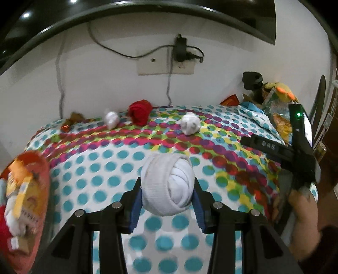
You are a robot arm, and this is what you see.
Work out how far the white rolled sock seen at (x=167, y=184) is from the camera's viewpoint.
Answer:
roughly 9.2 centimetres
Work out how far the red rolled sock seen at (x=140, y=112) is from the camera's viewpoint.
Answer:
roughly 31.6 centimetres
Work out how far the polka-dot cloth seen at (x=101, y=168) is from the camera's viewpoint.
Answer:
roughly 22.7 centimetres
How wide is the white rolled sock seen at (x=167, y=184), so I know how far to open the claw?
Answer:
roughly 4.3 centimetres
